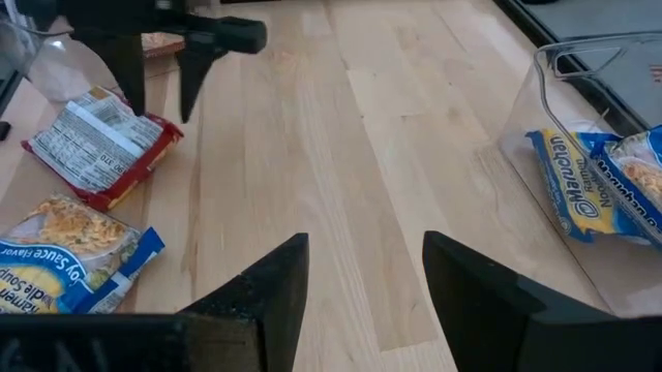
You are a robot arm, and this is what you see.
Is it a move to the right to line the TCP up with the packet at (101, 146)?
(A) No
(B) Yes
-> A
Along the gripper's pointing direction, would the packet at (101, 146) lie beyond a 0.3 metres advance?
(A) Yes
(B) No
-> B
